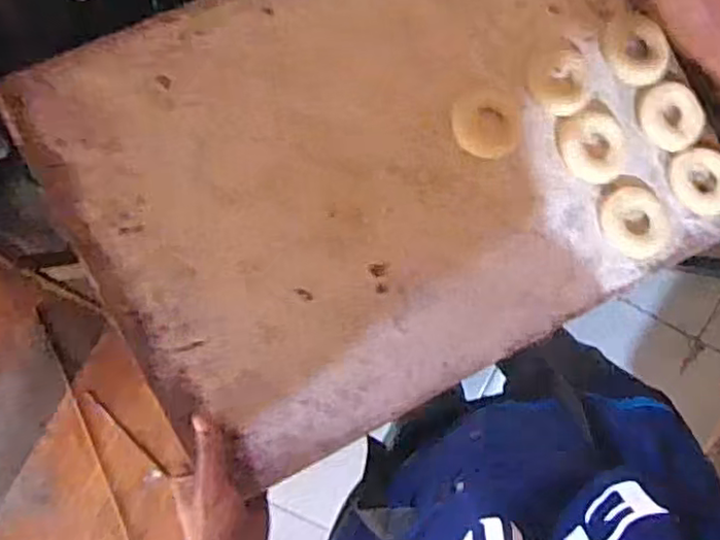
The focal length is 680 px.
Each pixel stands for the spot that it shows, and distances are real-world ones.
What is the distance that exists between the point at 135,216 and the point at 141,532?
1.814ft

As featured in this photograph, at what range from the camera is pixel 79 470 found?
0.985 meters

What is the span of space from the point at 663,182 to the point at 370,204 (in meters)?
0.297

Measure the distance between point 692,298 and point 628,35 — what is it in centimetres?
106.0

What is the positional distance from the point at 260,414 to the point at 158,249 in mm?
172

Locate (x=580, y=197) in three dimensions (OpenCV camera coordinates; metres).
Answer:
(0.218, -0.072, 0.645)

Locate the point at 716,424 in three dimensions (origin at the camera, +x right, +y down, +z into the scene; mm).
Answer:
(836, 363, 1484)

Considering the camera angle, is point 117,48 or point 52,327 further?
point 52,327

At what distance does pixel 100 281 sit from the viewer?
640mm

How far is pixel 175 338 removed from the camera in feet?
2.087

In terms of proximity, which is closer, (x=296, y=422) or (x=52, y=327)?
(x=296, y=422)

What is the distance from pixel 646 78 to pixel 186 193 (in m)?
0.460

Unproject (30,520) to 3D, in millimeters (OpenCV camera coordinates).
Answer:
(-431, 336, 999)

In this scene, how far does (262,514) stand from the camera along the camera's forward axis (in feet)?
2.057

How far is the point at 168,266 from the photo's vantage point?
25.27 inches

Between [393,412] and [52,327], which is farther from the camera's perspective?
[52,327]

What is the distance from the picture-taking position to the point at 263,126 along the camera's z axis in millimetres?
656

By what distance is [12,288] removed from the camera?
970 millimetres

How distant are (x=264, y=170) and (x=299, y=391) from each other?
8.07 inches

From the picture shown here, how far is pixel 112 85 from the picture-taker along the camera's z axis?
65.0 centimetres

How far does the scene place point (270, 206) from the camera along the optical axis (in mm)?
649
